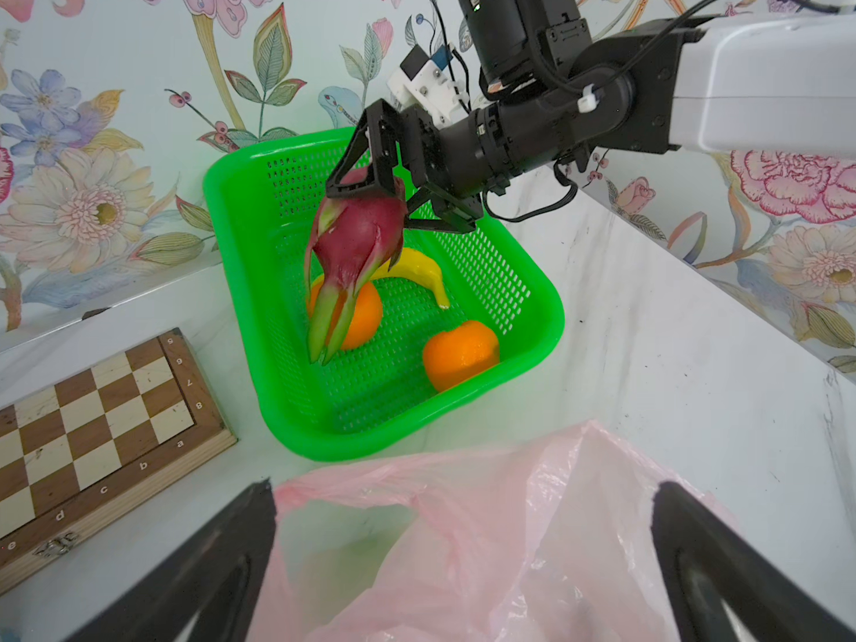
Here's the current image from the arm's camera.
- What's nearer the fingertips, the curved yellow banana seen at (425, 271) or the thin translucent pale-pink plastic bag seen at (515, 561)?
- The thin translucent pale-pink plastic bag.
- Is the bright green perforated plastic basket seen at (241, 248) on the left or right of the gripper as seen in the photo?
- Left.
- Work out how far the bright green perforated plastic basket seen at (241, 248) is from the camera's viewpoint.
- Around 38.5 cm.
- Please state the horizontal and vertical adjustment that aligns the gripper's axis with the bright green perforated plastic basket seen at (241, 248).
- Left: 21.5 cm / down: 5.5 cm.
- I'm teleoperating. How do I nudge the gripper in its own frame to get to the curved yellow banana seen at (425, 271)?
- Left: 4.0 cm / down: 10.5 cm / forward: 35.5 cm.
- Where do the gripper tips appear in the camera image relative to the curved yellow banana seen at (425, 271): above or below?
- Below.
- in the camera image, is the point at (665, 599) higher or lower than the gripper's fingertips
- Lower.
